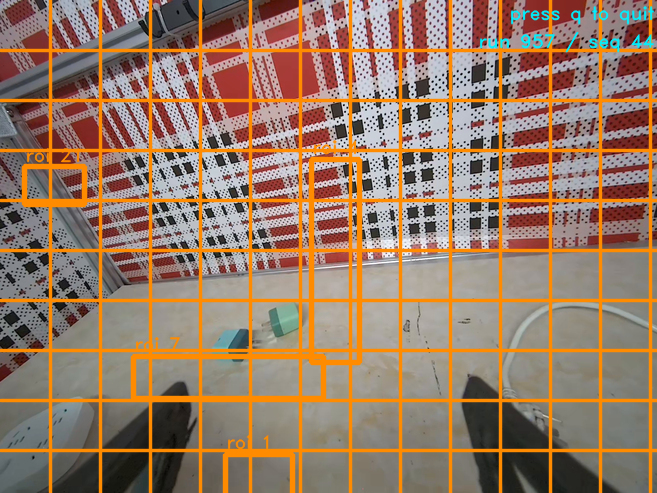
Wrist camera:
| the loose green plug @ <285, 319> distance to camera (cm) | 43 |
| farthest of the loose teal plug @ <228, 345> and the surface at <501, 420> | loose teal plug @ <228, 345> |
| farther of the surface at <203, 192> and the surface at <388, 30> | surface at <203, 192> |
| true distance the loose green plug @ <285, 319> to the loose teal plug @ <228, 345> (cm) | 9 |
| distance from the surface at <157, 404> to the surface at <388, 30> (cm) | 49 |
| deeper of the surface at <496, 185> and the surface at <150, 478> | surface at <496, 185> |
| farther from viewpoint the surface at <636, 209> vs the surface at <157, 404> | surface at <636, 209> |
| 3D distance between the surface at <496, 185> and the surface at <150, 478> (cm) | 55 |
